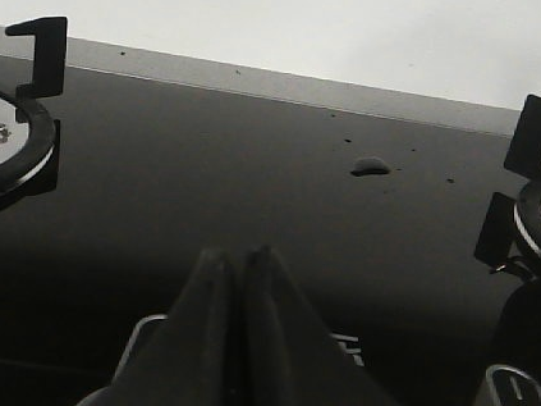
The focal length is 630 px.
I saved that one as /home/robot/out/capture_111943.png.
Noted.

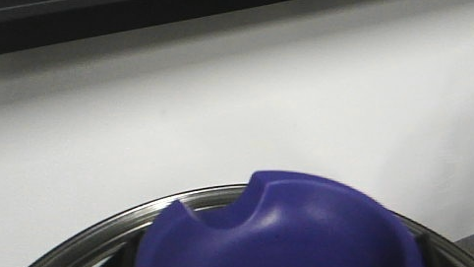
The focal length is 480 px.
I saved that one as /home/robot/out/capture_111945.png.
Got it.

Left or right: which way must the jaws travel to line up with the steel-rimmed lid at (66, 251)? Left.
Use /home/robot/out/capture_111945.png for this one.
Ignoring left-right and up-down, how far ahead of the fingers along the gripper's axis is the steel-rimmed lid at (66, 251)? About 1.6 in along the axis.
